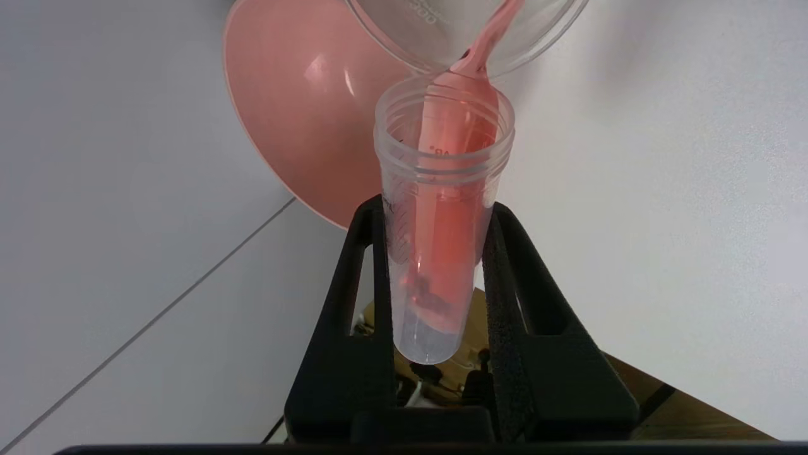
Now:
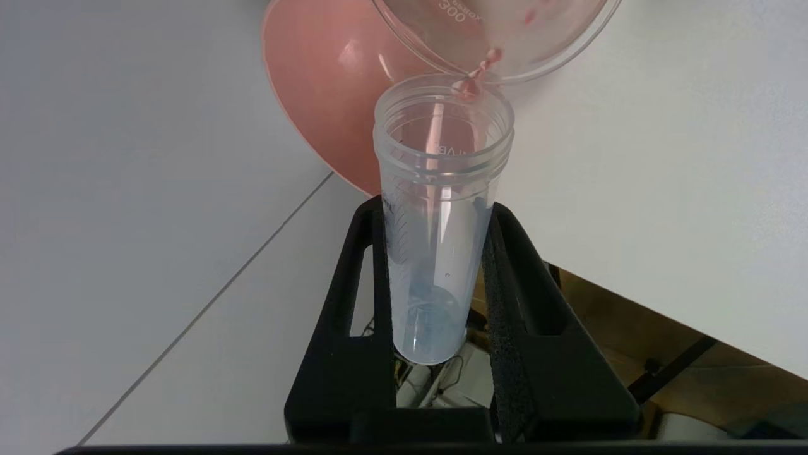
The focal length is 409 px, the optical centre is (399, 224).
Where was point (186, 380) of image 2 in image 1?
[106, 424]
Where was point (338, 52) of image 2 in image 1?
[305, 67]
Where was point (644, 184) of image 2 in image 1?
[610, 217]
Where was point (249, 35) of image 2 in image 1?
[212, 47]
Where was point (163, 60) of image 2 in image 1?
[112, 61]
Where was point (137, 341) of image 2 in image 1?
[48, 376]
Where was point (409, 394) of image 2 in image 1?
hidden
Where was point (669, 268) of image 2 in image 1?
[633, 305]
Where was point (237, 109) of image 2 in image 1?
[193, 122]
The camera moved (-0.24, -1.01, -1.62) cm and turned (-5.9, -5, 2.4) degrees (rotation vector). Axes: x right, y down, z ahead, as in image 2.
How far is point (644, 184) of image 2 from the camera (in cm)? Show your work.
In image 1: (610, 217)
Lens distortion: small
Corrected for the turn = (610, 217) rotated by (5.9, 5, -2.4) degrees = (658, 163)
Parallax in y = 163 - 184 = -21 px
Pixels from centre = 163 - 224 = -61 px
Depth = (focal length × move down - pixels from centre × move ahead) / parallax = (409 × (-1.01) - (-61) × (-1.62)) / (-21) = (-413.09 - 98.82) / (-21) = -511.91 / (-21) = 24.4 cm
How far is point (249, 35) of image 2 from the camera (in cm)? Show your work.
In image 1: (212, 47)
Lens distortion: small
Corrected for the turn = (212, 47) rotated by (5.9, 5, -2.4) degrees = (237, 10)
Parallax in y = 10 - 35 = -25 px
Pixels from centre = 10 - 224 = -214 px
Depth = (focal length × move down - pixels from centre × move ahead) / parallax = (409 × (-1.01) - (-214) × (-1.62)) / (-25) = (-413.09 - 346.68) / (-25) = -759.77 / (-25) = 30.4 cm
